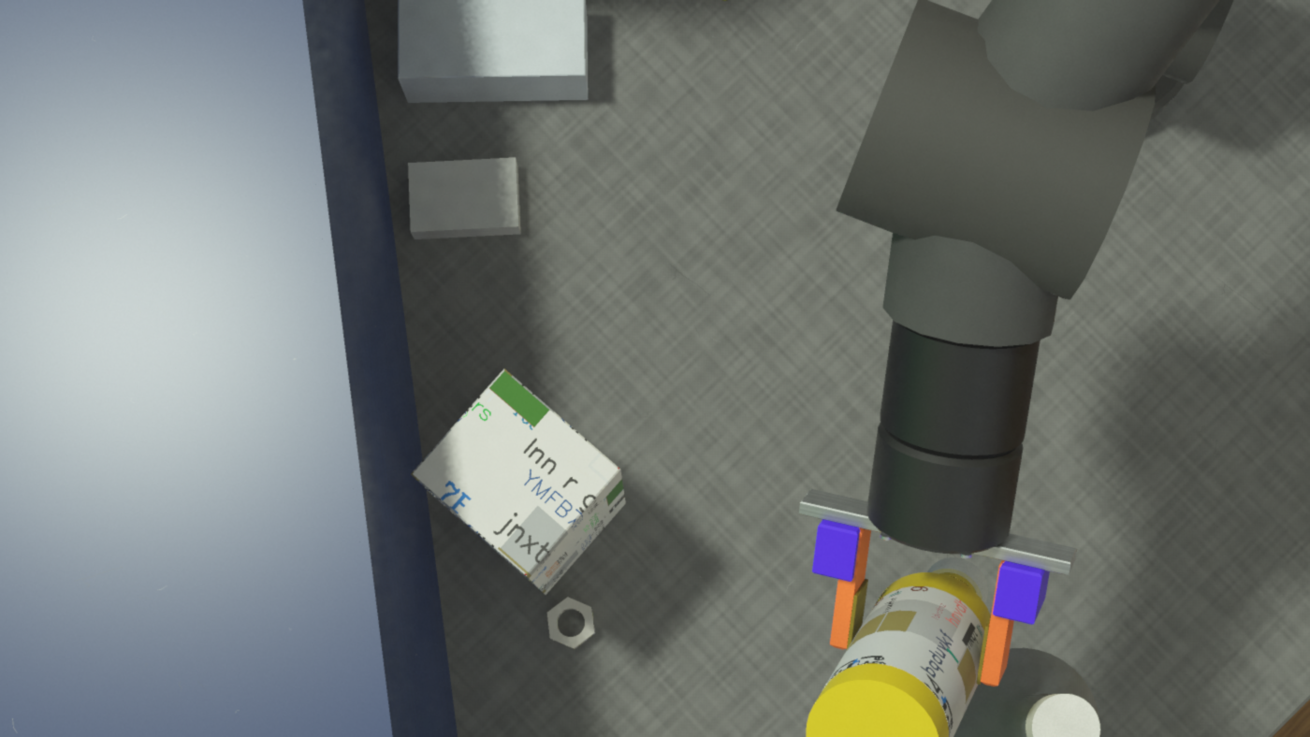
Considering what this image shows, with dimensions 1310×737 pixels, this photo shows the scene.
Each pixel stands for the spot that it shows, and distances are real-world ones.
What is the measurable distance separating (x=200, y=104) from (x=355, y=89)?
0.203 m

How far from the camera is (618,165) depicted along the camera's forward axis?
4.294ft

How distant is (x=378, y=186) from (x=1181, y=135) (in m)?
0.479

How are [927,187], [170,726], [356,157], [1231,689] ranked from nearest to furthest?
[927,187] < [170,726] < [356,157] < [1231,689]

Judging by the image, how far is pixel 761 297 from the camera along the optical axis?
1.297 meters

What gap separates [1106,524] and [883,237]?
21.3 centimetres

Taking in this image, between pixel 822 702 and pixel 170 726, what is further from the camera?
pixel 170 726

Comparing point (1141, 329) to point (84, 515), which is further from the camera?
point (1141, 329)

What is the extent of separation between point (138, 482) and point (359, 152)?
26.8 cm

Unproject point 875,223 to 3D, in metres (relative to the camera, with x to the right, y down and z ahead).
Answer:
(0.087, -0.057, 0.859)

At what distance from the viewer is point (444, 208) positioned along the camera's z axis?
1.283m

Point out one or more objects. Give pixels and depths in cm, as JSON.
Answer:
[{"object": "nut", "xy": [562, 608], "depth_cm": 125.5}, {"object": "block", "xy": [492, 50], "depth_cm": 126.5}]

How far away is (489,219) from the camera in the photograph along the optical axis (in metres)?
1.282

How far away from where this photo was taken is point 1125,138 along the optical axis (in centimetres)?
82.1

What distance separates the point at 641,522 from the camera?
1276 millimetres

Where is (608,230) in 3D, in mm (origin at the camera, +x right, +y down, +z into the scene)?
(-28, -82, 1303)

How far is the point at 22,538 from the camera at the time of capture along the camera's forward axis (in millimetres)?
964

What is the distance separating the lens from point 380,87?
1.316m
